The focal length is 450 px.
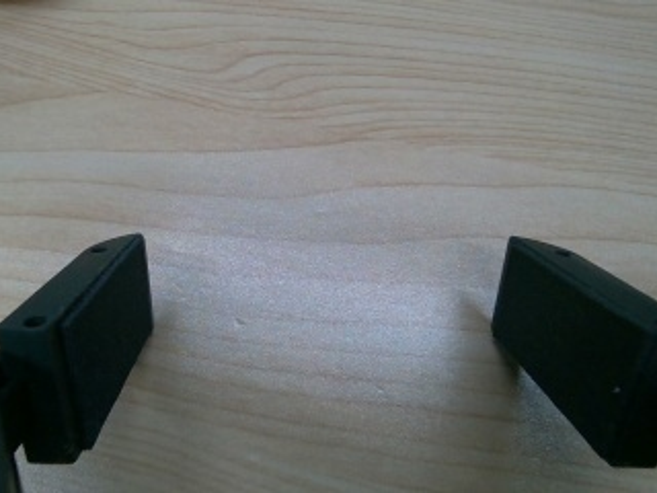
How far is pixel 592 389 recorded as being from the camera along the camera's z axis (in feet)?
0.23

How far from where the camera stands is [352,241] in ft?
0.37

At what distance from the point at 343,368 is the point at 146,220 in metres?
0.06

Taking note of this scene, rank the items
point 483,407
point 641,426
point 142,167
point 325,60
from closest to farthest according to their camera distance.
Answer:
1. point 641,426
2. point 483,407
3. point 142,167
4. point 325,60

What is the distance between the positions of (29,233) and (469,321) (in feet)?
0.36

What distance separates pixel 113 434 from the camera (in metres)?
0.09

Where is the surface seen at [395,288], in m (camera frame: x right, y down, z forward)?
(0.015, 0.010, 0.107)

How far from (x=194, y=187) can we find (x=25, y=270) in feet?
0.15

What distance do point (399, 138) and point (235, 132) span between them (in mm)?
46

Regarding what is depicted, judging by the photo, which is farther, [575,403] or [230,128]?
[230,128]

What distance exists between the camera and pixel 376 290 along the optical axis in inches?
4.18

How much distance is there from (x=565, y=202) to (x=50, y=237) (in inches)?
5.22

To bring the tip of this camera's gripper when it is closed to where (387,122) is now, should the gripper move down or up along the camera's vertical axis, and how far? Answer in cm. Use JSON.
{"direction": "up", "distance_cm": 4.2}

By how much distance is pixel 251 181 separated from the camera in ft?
0.39

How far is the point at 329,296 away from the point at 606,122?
9.9 cm

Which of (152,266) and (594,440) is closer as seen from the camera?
(594,440)

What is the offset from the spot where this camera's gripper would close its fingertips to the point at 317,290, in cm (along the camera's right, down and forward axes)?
(-0.1, 0.4, -0.8)

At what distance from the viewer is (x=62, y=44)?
0.445ft

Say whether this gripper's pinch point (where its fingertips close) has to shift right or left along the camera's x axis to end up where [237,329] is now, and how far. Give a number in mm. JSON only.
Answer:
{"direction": "left", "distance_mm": 19}

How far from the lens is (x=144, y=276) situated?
8.4 cm

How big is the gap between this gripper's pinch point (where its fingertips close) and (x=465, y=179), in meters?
0.05

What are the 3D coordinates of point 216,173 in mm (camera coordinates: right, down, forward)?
(-30, -20, 118)

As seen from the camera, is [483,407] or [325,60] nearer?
[483,407]

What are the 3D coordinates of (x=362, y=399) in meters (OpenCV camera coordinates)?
(0.007, 0.032, 0.094)

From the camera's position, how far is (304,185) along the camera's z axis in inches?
4.65

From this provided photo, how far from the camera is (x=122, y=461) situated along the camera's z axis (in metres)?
0.08

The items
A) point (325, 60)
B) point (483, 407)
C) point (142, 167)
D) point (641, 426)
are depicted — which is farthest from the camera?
point (325, 60)
